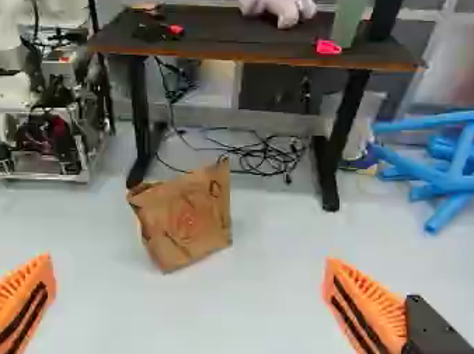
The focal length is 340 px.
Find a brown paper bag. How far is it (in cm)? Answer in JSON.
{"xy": [185, 221], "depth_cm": 117.0}
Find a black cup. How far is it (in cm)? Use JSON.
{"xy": [384, 10], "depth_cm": 110.0}
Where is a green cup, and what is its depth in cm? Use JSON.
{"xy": [349, 16], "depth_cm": 103.8}
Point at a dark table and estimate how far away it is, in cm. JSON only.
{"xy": [205, 39], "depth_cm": 117.1}
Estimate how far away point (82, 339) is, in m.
1.02
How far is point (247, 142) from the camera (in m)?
1.86
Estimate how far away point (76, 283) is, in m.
1.17
